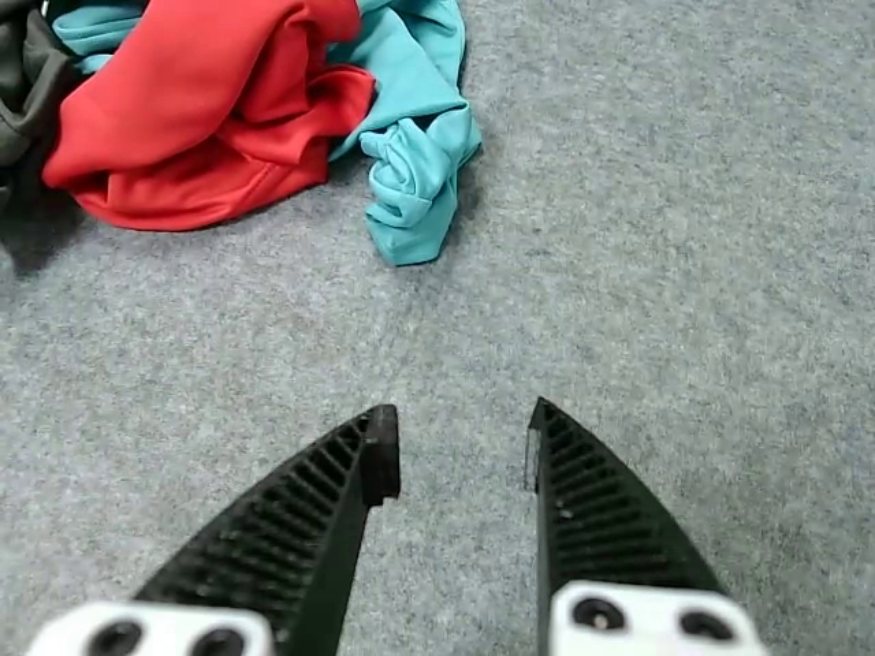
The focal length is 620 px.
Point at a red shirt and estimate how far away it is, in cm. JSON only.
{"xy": [205, 110], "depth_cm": 30.6}
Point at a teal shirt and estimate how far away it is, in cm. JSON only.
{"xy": [410, 137], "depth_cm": 31.0}
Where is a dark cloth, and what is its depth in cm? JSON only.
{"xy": [29, 67], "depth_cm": 32.0}
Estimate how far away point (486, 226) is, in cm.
33.3
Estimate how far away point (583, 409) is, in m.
0.29
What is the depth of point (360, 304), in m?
0.32
